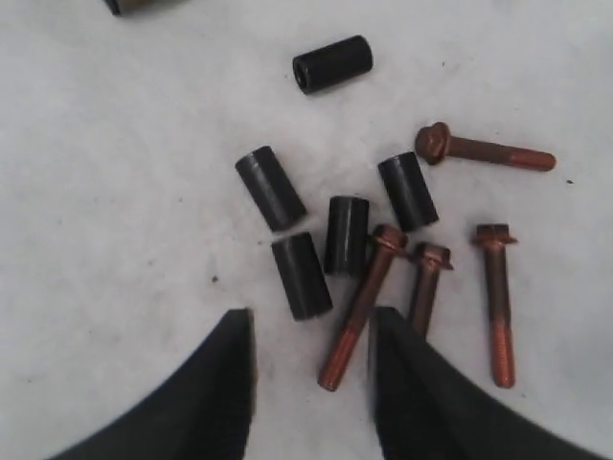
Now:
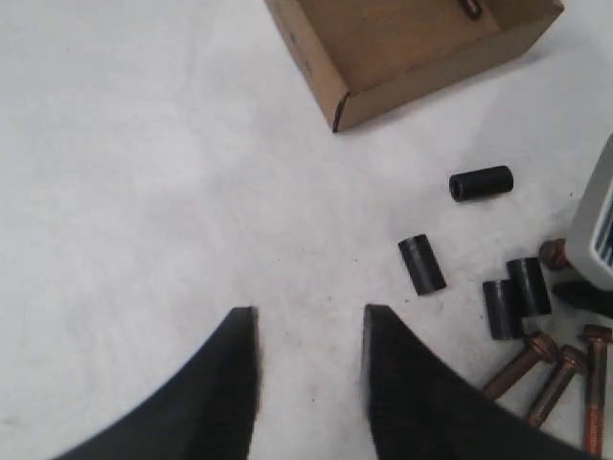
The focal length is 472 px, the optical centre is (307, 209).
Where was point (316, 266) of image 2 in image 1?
[121, 222]
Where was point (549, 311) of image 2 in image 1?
[435, 218]
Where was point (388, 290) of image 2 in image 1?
[234, 234]
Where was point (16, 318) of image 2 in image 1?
out of view
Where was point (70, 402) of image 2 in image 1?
out of view
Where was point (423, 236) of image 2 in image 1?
[267, 149]
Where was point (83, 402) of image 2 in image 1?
out of view
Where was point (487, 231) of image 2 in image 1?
[349, 129]
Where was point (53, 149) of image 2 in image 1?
out of view
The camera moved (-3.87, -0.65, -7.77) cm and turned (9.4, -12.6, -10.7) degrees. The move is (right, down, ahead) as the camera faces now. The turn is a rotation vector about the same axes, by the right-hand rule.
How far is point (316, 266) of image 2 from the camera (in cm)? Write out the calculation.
Match in image 1: (121, 222)
Lens distortion: small
Corrected for the turn = (121, 222) rotated by (-9.4, 12.6, 10.7) degrees = (225, 273)
Shift in x = 225 - 316 = -91 px
Pixels from centre = 225 - 307 = -82 px
Depth = (focal length * move right - pixels from centre * move ahead) / shift = (472 * (-3.87) - (-82) * (-7.77)) / (-91) = (-1826.64 - 637.14) / (-91) = -2463.78 / (-91) = 27.1 cm
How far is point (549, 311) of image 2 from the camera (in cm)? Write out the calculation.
Match in image 1: (435, 218)
Lens distortion: small
Corrected for the turn = (435, 218) rotated by (-9.4, 12.6, 10.7) degrees = (547, 338)
Shift in y = 338 - 311 = 27 px
Pixels from centre = 338 - 209 = 129 px
Depth = (focal length * move down - pixels from centre * move ahead) / shift = (472 * (-0.65) - 129 * (-7.77)) / 27 = (-306.8 - (-1002.33)) / 27 = 695.53 / 27 = 25.8 cm
